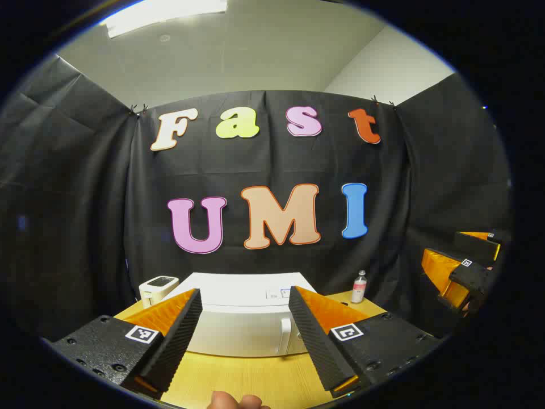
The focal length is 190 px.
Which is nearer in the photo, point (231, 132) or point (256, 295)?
point (256, 295)

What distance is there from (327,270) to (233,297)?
1.853ft

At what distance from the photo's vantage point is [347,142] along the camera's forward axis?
919 millimetres

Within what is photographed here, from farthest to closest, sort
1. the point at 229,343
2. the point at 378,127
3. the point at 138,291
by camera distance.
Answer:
1. the point at 378,127
2. the point at 138,291
3. the point at 229,343

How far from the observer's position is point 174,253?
0.773 m

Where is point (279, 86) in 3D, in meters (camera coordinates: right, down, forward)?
(0.120, -1.287, 1.403)

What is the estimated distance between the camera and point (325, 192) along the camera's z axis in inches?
33.65

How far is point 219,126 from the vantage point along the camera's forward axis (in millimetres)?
900

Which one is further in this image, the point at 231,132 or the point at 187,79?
the point at 187,79

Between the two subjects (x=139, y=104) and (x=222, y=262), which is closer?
(x=222, y=262)

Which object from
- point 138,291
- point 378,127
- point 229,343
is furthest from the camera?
point 378,127

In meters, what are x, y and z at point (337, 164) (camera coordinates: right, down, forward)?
(0.343, -0.233, 0.885)

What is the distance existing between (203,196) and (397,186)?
42.55 inches

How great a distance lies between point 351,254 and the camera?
2.741ft

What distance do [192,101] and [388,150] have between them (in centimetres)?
130.5

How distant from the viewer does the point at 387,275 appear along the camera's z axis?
847mm

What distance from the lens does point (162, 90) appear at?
3.812 ft

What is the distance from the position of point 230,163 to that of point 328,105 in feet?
2.467

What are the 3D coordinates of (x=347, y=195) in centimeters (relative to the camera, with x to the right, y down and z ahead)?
(37.8, -5.4, 85.4)

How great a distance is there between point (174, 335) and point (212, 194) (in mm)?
803

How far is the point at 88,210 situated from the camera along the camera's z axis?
0.495 metres

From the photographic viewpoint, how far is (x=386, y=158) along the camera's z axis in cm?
92.8

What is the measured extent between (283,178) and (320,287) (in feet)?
2.124
